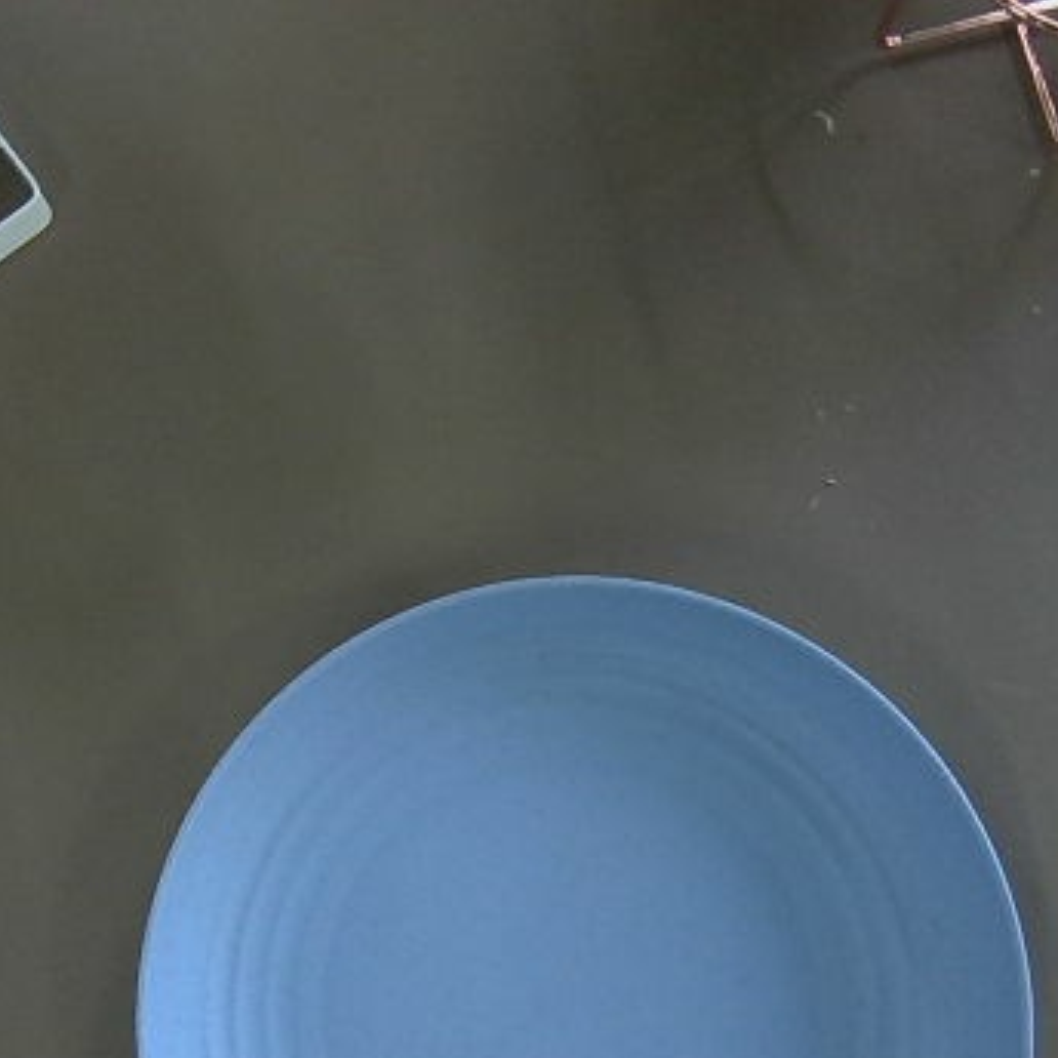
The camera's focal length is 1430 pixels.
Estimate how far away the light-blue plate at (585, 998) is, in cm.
36.4
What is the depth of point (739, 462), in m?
0.403
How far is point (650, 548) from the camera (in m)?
0.402
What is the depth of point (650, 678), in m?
0.387
